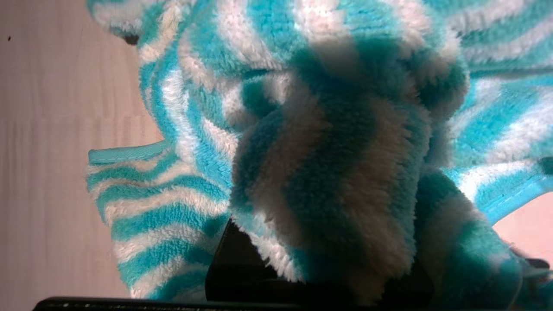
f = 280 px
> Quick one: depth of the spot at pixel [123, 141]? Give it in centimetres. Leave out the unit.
15.1
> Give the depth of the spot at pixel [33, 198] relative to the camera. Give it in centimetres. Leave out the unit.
16.8
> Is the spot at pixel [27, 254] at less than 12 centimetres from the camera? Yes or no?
no
